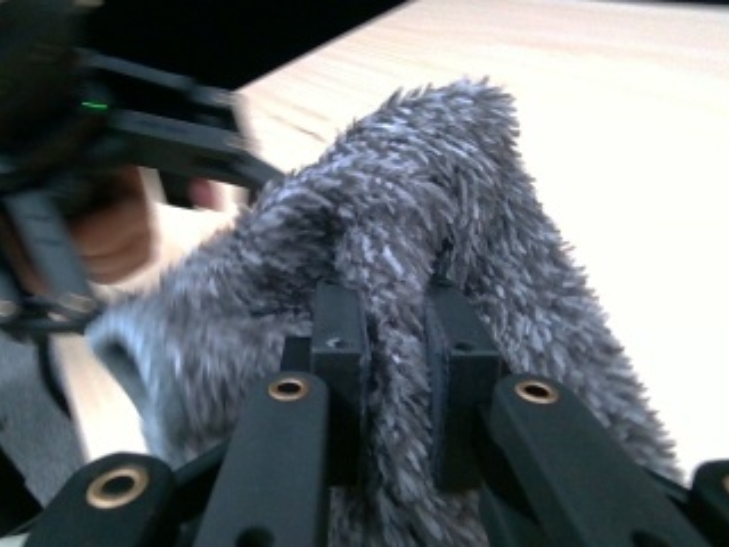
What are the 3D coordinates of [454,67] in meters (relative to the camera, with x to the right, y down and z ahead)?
(0.087, -0.201, 0.487)

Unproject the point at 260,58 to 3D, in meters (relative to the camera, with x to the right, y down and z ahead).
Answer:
(-0.144, -0.298, 0.674)

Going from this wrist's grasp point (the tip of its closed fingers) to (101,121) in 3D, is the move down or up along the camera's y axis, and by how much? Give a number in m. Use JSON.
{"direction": "up", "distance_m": 0.060}

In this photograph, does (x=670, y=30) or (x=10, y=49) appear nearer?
(x=10, y=49)

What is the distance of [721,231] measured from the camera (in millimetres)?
268

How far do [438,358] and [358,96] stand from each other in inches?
17.68

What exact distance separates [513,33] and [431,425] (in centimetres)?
52.6

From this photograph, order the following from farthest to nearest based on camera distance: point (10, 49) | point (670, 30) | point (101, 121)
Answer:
1. point (670, 30)
2. point (101, 121)
3. point (10, 49)

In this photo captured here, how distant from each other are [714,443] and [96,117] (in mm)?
258

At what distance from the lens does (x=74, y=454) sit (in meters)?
1.103

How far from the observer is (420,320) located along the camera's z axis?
0.089 meters

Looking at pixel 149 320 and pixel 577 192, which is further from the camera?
pixel 577 192

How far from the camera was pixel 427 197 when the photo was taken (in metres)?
0.095

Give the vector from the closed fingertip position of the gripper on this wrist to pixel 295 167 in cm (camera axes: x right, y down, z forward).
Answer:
(-6.1, -9.6, 30.3)

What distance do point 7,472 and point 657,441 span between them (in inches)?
22.20

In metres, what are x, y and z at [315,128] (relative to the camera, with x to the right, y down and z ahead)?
(-0.046, -0.135, 0.460)

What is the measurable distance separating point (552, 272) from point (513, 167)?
2.4cm

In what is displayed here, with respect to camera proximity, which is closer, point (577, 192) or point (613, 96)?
point (577, 192)

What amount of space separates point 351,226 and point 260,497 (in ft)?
0.177

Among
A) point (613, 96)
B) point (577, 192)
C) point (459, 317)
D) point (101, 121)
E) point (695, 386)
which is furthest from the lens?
point (613, 96)

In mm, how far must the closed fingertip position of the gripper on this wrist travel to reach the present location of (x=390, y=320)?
25

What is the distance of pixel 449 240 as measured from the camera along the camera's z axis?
0.327 feet

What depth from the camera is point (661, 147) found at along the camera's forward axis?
1.076ft

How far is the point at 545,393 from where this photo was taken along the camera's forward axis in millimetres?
71

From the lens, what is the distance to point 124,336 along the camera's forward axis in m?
0.090

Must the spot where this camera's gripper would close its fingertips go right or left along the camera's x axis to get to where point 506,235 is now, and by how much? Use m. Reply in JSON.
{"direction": "right", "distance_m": 0.028}

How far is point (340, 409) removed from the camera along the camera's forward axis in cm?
7.6
